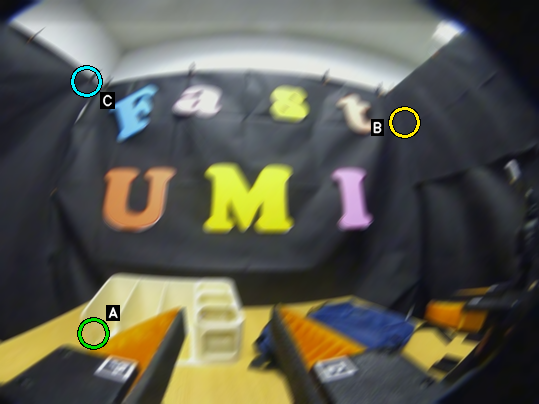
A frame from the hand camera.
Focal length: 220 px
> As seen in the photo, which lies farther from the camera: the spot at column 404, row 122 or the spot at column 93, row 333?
The spot at column 404, row 122
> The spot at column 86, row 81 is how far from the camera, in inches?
28.3 inches
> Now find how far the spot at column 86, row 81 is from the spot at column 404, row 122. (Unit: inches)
70.0 inches
